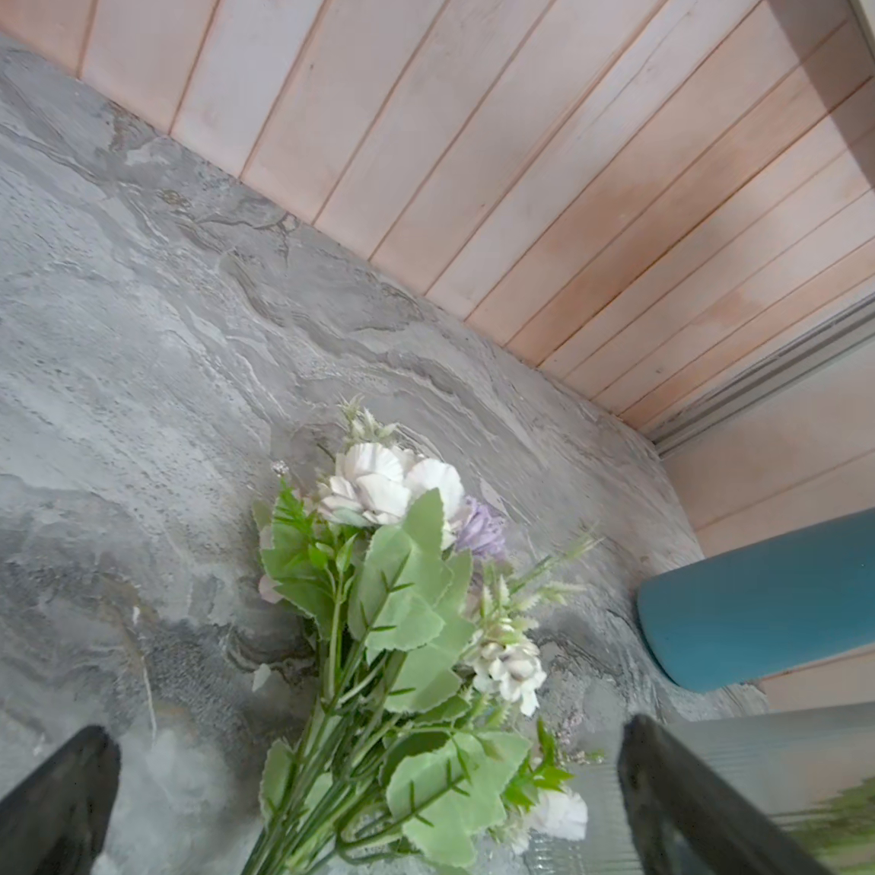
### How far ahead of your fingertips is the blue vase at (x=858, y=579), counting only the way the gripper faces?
Around 22.1 centimeters.

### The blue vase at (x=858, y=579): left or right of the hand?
Right.

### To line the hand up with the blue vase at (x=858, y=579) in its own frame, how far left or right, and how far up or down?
Right by 35.4 centimeters, down by 14.7 centimeters.

